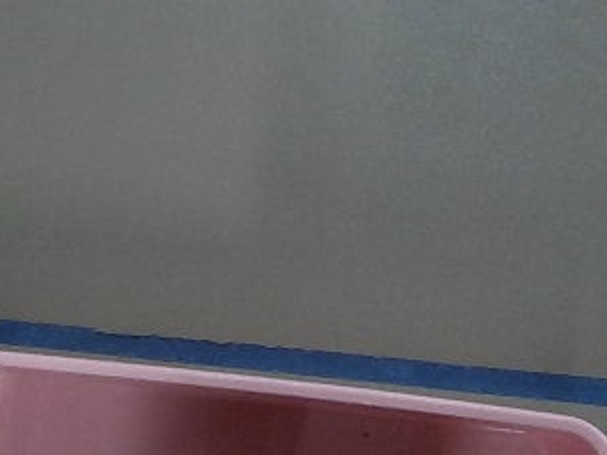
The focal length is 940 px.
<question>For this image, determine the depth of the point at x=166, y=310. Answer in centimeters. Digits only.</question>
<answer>37</answer>
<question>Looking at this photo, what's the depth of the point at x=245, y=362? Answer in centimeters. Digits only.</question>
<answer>36</answer>
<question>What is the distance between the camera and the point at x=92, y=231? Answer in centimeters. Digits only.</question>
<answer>38</answer>
